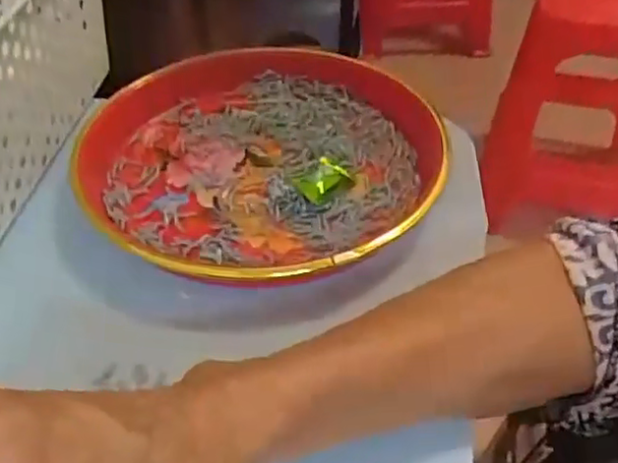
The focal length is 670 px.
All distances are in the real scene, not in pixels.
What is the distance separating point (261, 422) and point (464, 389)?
9.2cm

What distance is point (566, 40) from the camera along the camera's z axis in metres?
1.311

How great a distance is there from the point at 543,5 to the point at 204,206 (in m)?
1.063

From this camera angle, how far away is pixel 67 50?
442 millimetres

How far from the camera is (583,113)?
1.514 meters

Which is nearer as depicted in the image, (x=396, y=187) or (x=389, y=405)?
(x=389, y=405)

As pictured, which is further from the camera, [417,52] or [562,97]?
[417,52]

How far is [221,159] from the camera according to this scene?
435mm

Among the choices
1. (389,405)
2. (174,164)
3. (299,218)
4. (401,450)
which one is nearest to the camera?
(389,405)

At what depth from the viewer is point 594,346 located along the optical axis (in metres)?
0.286

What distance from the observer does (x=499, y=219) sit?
1696mm

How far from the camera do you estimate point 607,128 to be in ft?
5.213

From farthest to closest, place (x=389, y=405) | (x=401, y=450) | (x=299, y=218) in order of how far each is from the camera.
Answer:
(x=299, y=218) → (x=401, y=450) → (x=389, y=405)

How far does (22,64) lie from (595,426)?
35.4 centimetres

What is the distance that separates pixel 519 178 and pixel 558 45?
0.373m

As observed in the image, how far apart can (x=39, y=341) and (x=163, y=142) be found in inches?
6.66

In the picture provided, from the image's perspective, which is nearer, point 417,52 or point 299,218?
point 299,218

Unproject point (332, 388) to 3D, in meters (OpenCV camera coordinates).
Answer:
(0.008, 0.056, 0.239)

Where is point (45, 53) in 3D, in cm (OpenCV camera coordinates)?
(-16.3, -11.0, 41.0)

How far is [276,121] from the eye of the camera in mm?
455

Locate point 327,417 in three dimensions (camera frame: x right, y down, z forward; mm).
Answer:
(6, 67, 241)

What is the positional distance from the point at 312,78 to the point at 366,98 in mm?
46

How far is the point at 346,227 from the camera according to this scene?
0.381 metres
